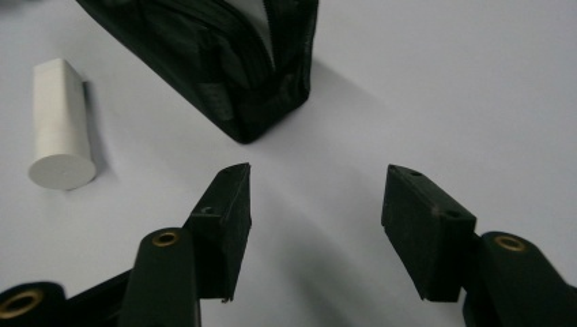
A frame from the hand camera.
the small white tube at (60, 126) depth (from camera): 6.0 inches
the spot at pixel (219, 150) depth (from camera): 6.4 inches
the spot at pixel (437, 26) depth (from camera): 7.9 inches
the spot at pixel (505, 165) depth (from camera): 5.6 inches
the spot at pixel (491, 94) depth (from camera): 6.5 inches
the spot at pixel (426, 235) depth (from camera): 2.9 inches
